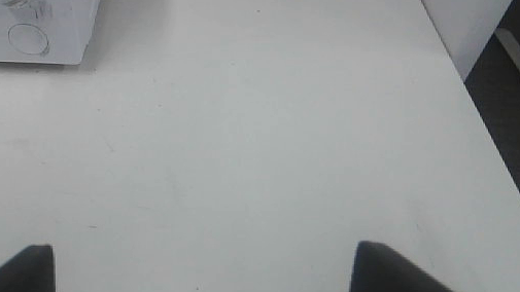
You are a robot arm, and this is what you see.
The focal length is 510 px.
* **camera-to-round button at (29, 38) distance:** 488 millimeters
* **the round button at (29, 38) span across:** 36 millimeters
